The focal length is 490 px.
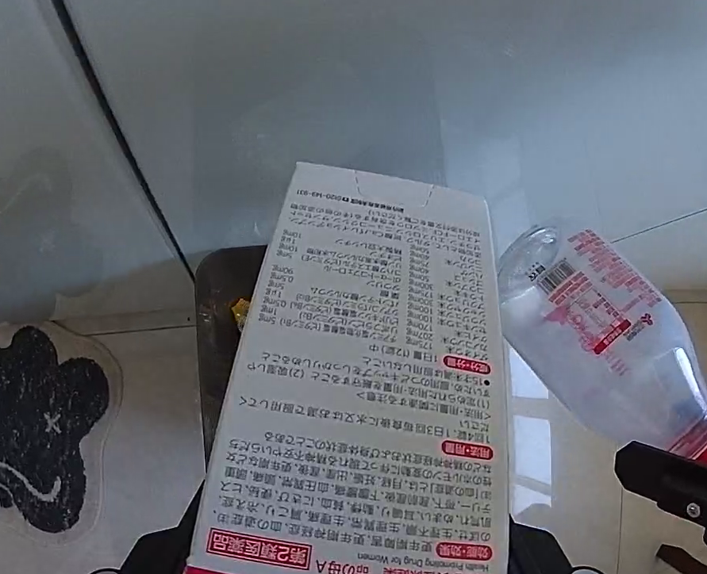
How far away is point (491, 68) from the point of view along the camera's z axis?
15.2cm

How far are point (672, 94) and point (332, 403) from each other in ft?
0.589

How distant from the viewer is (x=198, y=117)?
0.558 feet

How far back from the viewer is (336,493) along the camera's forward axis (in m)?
0.079

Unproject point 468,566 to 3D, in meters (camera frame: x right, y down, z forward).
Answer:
(0.021, 0.048, 0.073)

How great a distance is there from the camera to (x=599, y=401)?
14.7 cm

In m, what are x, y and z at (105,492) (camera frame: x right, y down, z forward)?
(-0.365, 0.288, 0.601)

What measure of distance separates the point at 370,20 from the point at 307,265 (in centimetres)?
7.6

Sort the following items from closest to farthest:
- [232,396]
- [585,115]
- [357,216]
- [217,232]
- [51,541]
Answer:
[232,396] < [357,216] < [585,115] < [217,232] < [51,541]

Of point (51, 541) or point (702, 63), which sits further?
point (51, 541)

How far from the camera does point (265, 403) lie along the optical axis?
0.290 ft

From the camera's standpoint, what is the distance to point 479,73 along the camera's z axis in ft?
0.512

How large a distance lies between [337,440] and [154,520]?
0.671 meters

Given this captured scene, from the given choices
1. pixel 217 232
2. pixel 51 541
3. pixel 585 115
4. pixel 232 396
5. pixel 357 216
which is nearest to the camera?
pixel 232 396

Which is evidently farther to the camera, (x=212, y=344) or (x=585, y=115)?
(x=212, y=344)

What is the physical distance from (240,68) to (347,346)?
0.101m

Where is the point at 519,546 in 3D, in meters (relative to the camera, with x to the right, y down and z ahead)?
(0.032, 0.048, 0.078)

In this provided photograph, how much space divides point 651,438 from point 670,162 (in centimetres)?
16.7

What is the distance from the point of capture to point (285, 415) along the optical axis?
87 millimetres

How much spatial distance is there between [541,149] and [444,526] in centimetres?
19.5

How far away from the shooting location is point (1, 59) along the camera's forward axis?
0.105 m

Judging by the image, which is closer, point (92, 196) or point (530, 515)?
point (92, 196)

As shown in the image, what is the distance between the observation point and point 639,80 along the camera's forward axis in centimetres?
15.0
